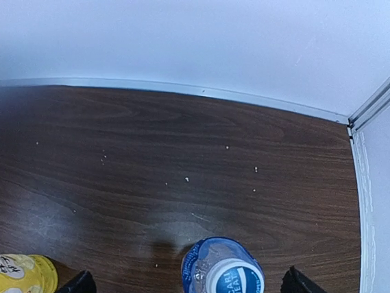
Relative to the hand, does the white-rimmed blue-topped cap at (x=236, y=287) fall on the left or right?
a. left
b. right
b

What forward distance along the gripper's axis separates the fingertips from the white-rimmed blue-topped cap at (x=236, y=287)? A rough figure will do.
1cm

